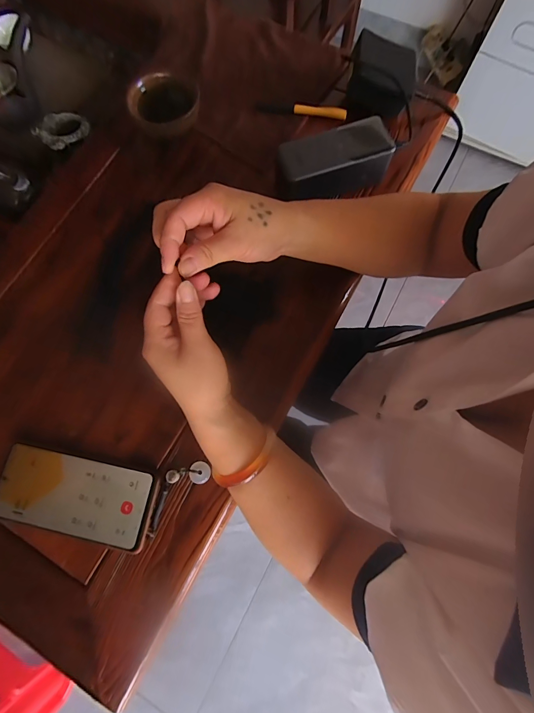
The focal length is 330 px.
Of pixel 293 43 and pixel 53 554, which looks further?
pixel 293 43

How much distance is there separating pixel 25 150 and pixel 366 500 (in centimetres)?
68.9

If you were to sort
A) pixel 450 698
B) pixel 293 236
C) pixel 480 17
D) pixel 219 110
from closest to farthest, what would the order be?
pixel 450 698, pixel 293 236, pixel 219 110, pixel 480 17

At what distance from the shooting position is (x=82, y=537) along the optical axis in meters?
0.317

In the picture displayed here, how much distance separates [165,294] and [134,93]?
0.298 m

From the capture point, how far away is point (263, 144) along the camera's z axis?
43.4cm

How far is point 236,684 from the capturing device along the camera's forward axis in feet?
3.031

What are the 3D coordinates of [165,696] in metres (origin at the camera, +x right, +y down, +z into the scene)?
(-0.281, 0.945, 0.917)

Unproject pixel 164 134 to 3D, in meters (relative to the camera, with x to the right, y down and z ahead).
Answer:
(-0.126, -0.273, 0.405)

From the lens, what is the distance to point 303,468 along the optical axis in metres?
0.326

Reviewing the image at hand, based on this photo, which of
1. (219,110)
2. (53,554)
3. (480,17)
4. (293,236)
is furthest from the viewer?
(480,17)

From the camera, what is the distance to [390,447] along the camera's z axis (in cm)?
29.0

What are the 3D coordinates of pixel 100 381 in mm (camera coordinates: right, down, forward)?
(-190, 29, 375)

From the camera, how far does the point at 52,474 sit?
33.0 cm

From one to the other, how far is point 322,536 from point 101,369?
0.294m

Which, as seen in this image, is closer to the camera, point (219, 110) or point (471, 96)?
point (219, 110)

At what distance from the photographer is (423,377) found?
0.903ft

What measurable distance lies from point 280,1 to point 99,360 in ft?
2.787

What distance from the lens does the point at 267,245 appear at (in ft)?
0.924

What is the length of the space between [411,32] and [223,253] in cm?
161.4

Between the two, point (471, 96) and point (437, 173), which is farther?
point (437, 173)

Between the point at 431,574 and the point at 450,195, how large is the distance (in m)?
0.339

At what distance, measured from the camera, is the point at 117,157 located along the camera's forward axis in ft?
1.397
